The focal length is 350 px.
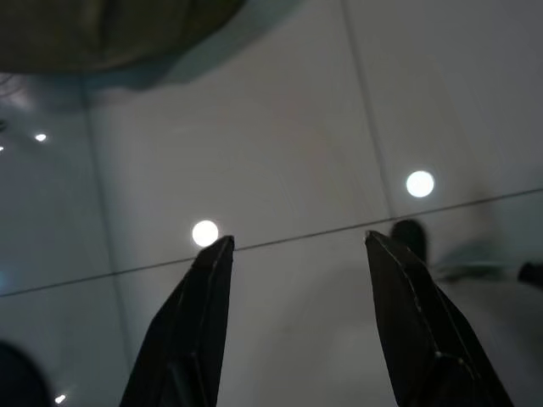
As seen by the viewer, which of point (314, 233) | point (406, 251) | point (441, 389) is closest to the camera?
point (441, 389)

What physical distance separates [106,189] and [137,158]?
0.344 feet

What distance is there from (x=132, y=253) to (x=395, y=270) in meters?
0.78

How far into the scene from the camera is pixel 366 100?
0.67 m

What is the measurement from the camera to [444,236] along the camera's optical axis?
637 millimetres

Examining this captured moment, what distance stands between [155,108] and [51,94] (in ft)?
0.93

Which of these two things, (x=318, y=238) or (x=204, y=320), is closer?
(x=204, y=320)

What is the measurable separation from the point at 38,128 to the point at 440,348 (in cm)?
103.1

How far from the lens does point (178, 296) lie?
8.3cm

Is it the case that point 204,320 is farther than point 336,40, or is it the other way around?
point 336,40

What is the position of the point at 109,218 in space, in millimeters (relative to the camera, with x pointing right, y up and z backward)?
(-380, -33, -806)

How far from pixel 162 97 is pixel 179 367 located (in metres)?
0.83

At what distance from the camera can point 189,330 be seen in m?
0.07

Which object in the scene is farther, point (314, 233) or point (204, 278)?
point (314, 233)

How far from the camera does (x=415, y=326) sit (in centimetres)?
7.8

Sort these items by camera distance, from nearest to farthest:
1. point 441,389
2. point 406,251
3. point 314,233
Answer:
point 441,389 < point 406,251 < point 314,233

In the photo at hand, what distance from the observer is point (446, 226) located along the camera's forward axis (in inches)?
25.04

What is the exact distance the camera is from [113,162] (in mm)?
820

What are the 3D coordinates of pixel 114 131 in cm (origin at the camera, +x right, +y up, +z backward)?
(-37.8, 17.1, -82.5)

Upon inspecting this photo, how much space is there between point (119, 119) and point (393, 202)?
63.7cm

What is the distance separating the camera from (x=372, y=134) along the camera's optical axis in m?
0.67

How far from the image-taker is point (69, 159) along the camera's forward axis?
84.5 centimetres

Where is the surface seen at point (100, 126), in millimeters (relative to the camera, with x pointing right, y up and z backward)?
(-414, 183, -833)
